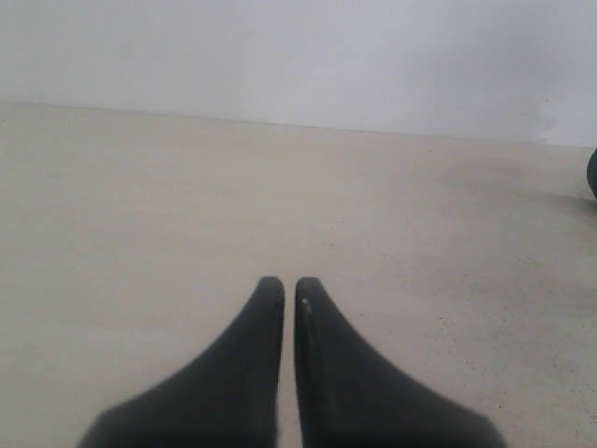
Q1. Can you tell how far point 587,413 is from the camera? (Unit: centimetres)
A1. Estimated at 27.4 centimetres.

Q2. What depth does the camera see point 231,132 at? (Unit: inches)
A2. Approximately 22.7 inches.

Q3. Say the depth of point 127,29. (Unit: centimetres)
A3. Maybe 56.2 centimetres.

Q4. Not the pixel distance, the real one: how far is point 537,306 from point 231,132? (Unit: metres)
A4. Approximately 0.385 metres.

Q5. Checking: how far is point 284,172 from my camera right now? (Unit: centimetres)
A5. The camera is 49.9 centimetres from point 284,172.

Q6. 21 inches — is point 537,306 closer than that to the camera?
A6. Yes

